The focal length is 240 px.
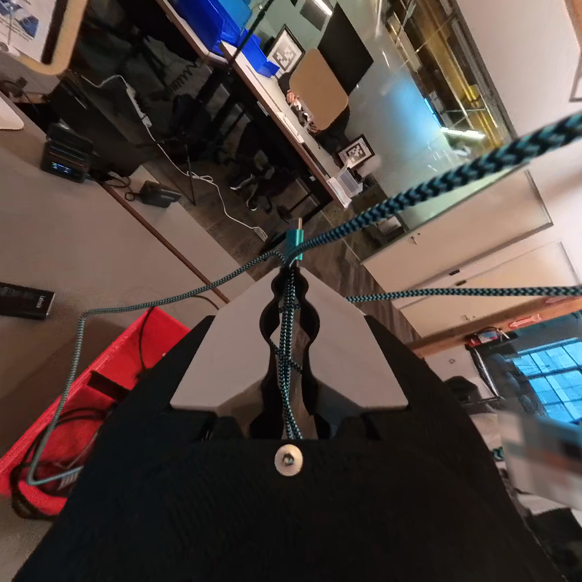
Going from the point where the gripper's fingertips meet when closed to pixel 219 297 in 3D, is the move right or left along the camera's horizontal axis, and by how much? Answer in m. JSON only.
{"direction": "left", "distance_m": 0.218}

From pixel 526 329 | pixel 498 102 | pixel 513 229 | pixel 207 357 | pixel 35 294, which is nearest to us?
pixel 207 357

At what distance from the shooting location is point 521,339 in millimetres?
4411

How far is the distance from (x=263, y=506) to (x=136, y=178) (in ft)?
2.93

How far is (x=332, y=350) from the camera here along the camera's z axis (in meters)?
0.08

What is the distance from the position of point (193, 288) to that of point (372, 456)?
27.79 inches

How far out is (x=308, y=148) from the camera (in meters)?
1.71

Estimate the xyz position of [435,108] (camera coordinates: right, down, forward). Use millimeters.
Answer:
(1787, -2252, 3022)

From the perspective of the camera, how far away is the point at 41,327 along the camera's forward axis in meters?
0.42

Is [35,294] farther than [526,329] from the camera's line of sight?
No

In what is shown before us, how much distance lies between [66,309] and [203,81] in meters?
3.66

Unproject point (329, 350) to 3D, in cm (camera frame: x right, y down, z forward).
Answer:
(1.3, 2.0, 8.0)

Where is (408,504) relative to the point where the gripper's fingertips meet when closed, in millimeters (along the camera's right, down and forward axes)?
(21, 52, -109)

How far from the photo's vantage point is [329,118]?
4.815 feet

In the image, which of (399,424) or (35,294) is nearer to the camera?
(399,424)

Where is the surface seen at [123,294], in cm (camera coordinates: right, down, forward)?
(-37.6, 0.7, 54.7)

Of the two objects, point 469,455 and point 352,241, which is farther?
point 352,241

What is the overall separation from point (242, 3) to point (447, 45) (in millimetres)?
2437

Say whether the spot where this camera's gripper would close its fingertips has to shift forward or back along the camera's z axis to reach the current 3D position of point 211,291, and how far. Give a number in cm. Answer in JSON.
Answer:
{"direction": "forward", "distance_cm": 57.9}

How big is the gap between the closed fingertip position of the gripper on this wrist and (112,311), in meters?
0.43

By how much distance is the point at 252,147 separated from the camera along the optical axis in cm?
208.8

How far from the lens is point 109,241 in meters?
0.58

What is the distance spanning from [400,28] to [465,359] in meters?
4.46

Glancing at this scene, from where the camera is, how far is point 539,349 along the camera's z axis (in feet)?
13.95

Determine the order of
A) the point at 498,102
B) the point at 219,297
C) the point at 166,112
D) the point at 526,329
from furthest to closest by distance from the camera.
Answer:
the point at 526,329 > the point at 498,102 > the point at 166,112 > the point at 219,297

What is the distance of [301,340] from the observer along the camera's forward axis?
208.5 centimetres

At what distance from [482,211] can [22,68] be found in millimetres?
4446
